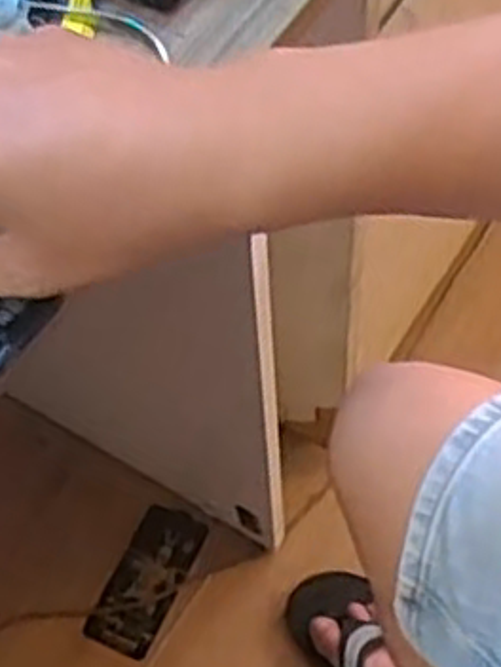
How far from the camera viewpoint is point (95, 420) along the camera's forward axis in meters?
1.175

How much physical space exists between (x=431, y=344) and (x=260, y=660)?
16.44 inches

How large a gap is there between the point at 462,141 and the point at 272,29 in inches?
6.61

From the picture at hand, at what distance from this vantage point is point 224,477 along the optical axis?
1.097 meters

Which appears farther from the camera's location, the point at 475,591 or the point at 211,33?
the point at 475,591

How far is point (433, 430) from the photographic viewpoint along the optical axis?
64.2 centimetres

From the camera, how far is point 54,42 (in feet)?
1.270

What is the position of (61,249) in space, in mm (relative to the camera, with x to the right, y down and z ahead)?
(-62, -27, 369)

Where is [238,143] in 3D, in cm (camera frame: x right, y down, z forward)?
(-0.4, -6.1, 36.2)

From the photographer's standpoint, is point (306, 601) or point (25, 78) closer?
point (25, 78)

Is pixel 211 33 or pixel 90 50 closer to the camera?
pixel 90 50

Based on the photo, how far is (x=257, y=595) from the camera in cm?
111.0

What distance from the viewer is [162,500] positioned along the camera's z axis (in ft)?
3.902

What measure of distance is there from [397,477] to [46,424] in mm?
645

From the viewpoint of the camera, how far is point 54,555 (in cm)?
114.2

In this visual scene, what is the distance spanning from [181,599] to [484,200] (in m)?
0.820

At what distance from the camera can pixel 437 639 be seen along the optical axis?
604 mm

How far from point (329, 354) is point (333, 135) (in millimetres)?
658

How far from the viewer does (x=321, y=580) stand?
1.103 meters

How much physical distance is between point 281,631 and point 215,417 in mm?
227

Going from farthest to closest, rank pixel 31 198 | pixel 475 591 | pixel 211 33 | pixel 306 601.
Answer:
pixel 306 601 → pixel 475 591 → pixel 211 33 → pixel 31 198

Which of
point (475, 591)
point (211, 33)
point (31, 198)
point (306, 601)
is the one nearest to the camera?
point (31, 198)

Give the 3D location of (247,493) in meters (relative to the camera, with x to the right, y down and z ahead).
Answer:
(-0.003, 0.154, 1.080)
